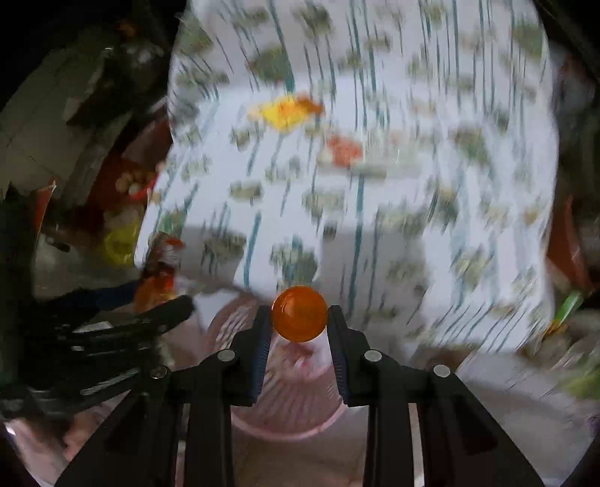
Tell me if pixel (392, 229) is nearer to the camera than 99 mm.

No

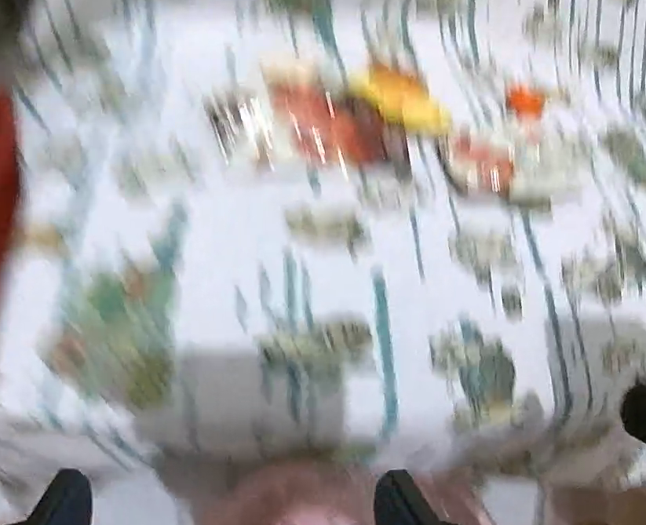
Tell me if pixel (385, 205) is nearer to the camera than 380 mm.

Yes

